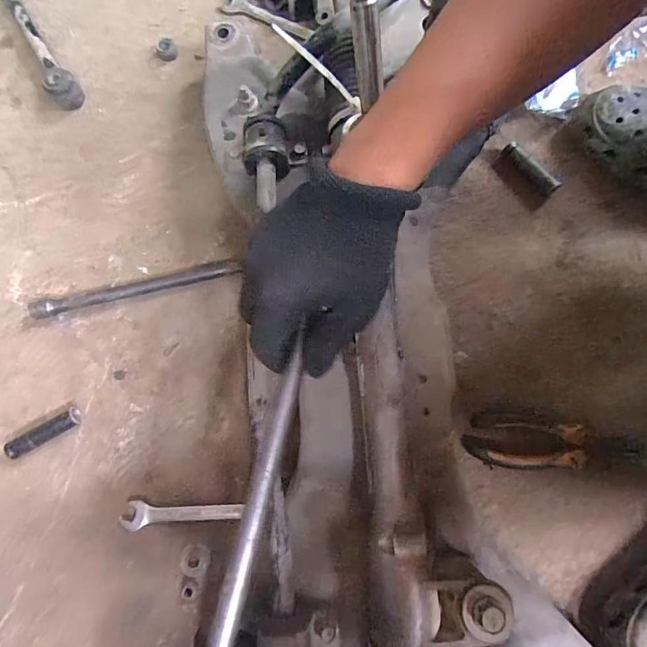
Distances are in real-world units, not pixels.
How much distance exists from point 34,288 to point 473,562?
1.780ft

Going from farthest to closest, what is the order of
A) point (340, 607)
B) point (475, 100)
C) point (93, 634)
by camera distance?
1. point (93, 634)
2. point (340, 607)
3. point (475, 100)

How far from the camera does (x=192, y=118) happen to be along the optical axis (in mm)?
547

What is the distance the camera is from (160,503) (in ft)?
1.425

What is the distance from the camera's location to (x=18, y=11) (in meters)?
0.536

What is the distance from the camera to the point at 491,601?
29.6 centimetres

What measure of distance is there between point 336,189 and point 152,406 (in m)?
0.348

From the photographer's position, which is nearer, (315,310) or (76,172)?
(315,310)

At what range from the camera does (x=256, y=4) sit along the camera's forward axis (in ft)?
1.860

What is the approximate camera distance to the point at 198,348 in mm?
470

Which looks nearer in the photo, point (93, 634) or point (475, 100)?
point (475, 100)

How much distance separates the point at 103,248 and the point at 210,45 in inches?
10.65

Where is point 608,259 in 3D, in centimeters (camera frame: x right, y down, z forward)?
(32.4, -7.2, 47.5)

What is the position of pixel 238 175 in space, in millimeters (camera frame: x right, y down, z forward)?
(-89, -154, 433)

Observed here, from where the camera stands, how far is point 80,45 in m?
0.567

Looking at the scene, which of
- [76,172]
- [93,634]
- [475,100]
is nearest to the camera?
[475,100]

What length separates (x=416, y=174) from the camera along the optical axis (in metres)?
0.227

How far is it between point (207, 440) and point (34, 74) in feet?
1.766

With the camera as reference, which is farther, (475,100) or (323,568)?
(323,568)

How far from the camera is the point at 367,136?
0.229m

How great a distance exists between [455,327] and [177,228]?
348mm

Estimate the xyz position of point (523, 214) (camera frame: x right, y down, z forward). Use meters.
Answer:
(0.241, -0.131, 0.503)

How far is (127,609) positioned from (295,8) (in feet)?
2.401
